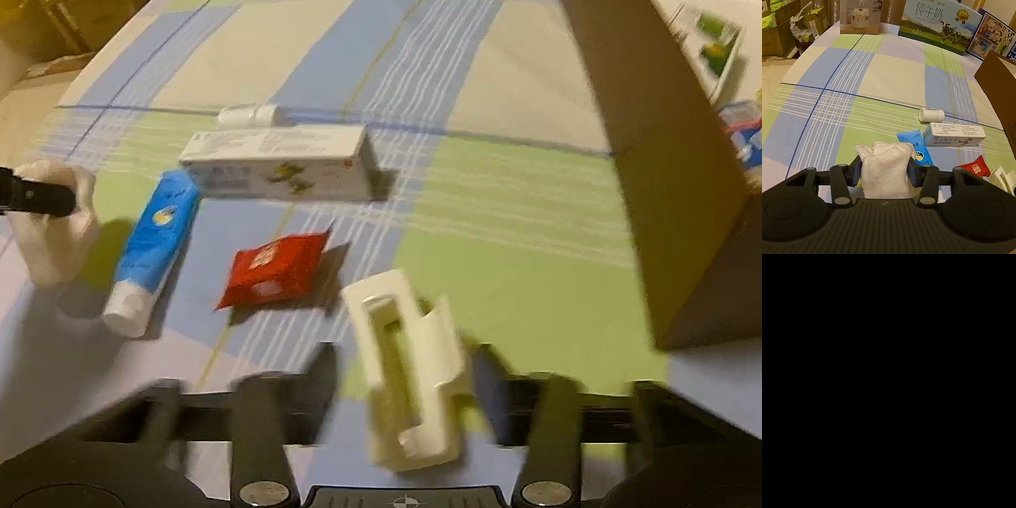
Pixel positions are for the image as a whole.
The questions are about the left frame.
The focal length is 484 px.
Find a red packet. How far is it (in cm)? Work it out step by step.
Position in the image: (270, 266)
Opposite edges: (269, 243), (277, 303)
Size in the image = √((277 - 269)² + (303 - 243)²) = 61 px
True size ≈ 3.1 cm
Depth = focal length × true size / size in the image = 484 × 3.1 / 61 = 24.6 cm
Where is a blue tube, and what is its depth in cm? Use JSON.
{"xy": [154, 238], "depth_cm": 27.7}
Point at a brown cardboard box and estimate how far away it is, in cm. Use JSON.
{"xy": [663, 154], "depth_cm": 17.0}
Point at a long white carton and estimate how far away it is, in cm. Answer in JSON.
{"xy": [276, 166], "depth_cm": 26.7}
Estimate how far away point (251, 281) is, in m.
0.231
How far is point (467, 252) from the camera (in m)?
0.246
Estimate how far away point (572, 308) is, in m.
0.218
